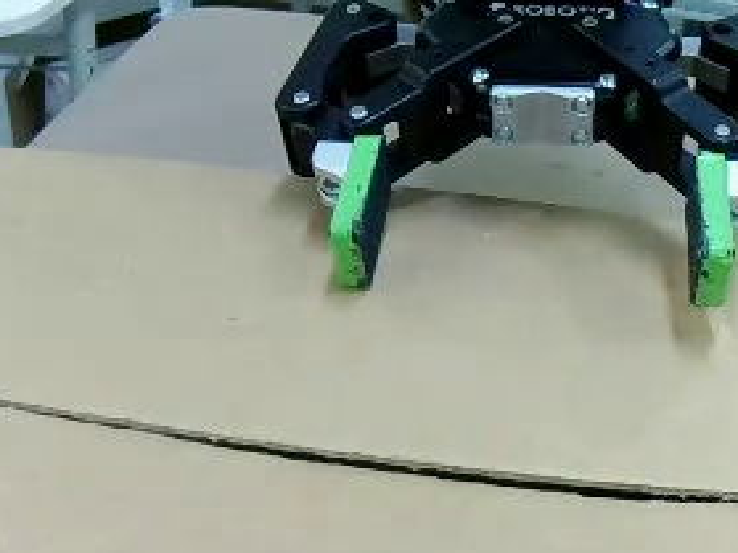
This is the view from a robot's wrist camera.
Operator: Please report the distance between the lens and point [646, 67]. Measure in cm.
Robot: I'd say 28.3 cm.
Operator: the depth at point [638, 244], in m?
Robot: Depth: 0.300 m.
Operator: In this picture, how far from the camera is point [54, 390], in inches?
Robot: That's 9.6 in.
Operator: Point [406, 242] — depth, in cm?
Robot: I'd estimate 29.9 cm.
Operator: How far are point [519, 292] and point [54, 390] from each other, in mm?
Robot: approx 134 mm
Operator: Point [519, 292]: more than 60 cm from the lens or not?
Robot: no
